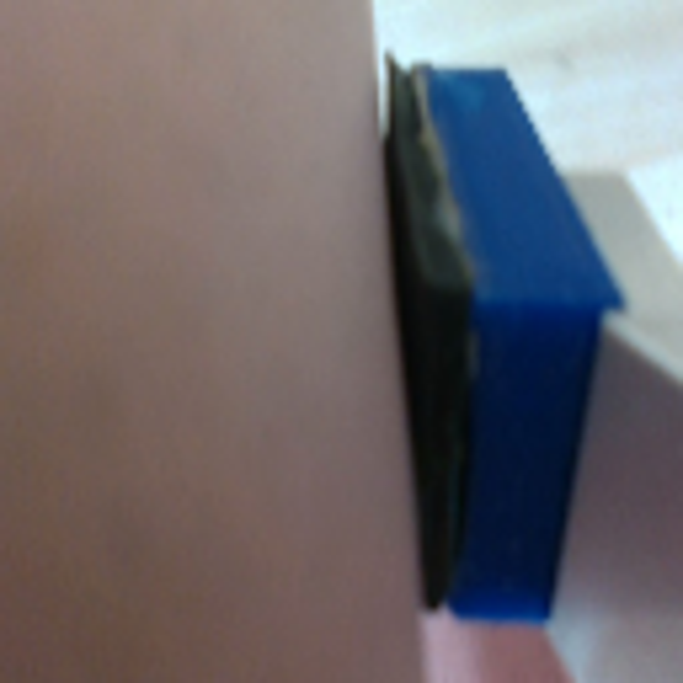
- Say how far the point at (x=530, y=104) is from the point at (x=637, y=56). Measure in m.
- About 0.035 m.
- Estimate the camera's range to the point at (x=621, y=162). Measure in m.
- About 0.218 m.
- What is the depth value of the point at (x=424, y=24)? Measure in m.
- About 0.186 m.
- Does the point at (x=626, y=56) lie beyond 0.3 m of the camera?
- No.
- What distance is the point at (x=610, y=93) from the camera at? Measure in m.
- About 0.207 m.
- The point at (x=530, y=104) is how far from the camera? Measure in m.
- About 0.203 m.
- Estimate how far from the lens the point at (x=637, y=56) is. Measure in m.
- About 0.204 m.
